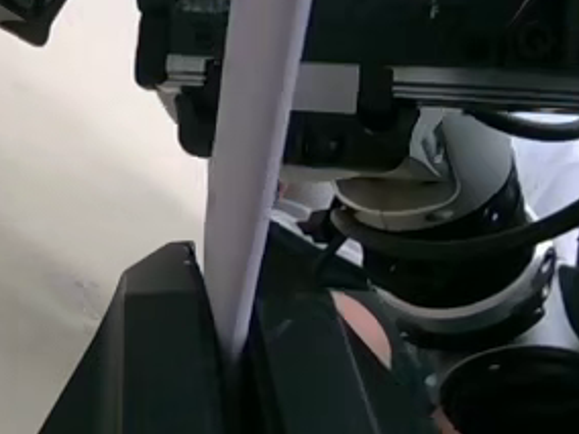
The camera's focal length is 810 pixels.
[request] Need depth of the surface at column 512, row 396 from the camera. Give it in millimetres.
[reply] 331 millimetres
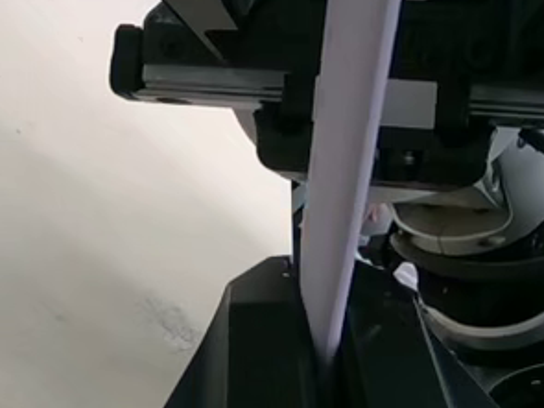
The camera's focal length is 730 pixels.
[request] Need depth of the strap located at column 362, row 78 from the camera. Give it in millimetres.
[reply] 62 millimetres
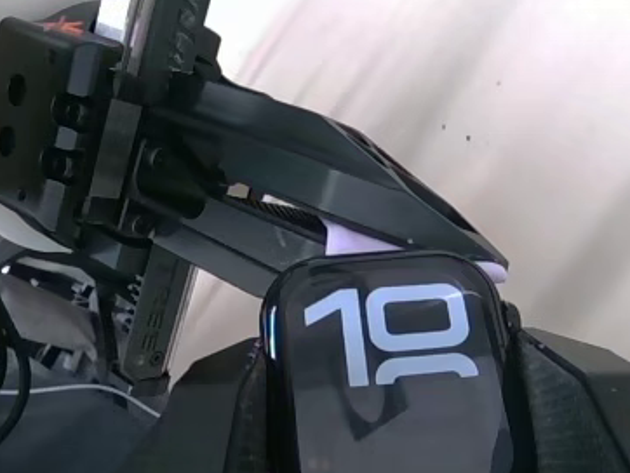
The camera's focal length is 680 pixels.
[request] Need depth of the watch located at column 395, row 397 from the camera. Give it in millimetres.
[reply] 90 millimetres
